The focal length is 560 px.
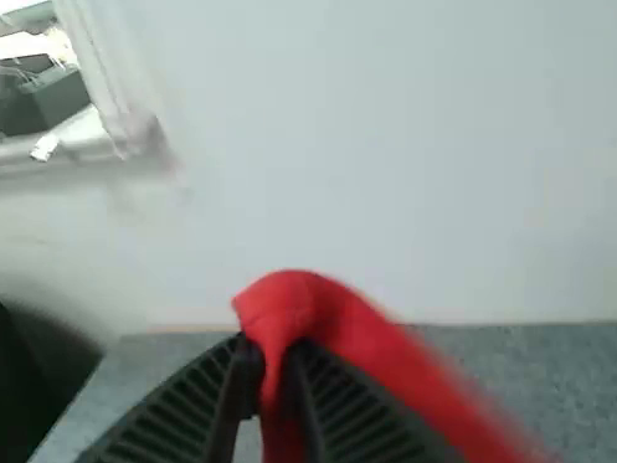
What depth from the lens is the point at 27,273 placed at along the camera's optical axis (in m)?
0.718

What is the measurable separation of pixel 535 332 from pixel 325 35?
34.1cm

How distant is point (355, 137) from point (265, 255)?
0.174 meters

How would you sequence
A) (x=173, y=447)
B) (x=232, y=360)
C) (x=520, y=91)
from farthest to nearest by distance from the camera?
(x=520, y=91), (x=232, y=360), (x=173, y=447)

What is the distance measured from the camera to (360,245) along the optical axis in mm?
562

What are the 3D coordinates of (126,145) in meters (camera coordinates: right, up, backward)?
(-0.181, 0.085, -0.557)

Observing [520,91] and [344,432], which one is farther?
[520,91]

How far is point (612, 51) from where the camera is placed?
0.420 m

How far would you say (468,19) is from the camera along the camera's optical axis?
43.3cm

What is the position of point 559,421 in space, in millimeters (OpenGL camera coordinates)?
(204, -155, -456)

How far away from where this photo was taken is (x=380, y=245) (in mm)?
556

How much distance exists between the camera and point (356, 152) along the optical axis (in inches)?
19.93

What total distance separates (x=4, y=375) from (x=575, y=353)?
584mm

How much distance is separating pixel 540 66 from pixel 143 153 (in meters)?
0.371

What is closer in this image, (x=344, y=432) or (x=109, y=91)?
(x=344, y=432)

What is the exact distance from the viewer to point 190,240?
61.7 cm

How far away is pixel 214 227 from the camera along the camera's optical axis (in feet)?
1.965
